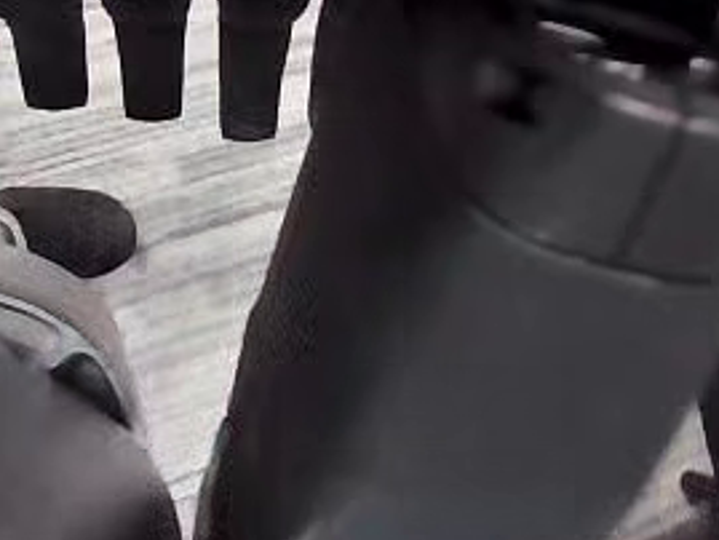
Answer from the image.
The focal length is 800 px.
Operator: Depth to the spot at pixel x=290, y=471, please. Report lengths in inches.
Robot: Maybe 3.8 in.
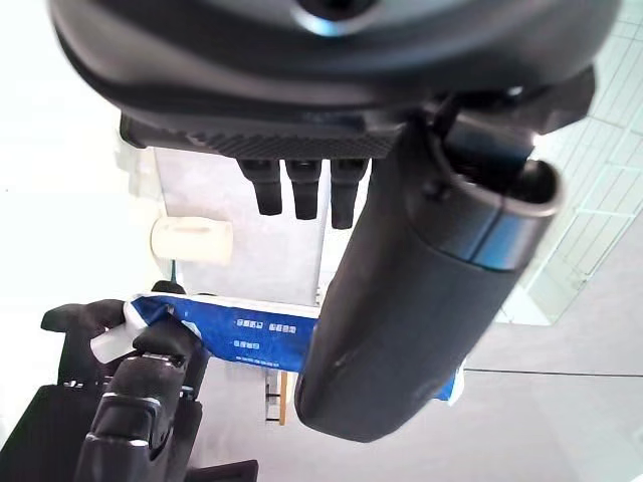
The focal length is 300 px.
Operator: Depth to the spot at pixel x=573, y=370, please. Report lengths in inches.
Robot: Maybe 33.3 in.
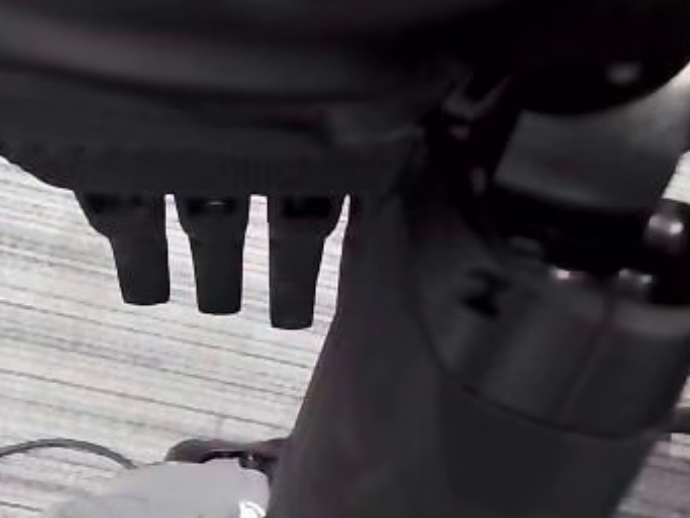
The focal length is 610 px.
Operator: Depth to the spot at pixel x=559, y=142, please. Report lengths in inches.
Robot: Maybe 2.1 in.
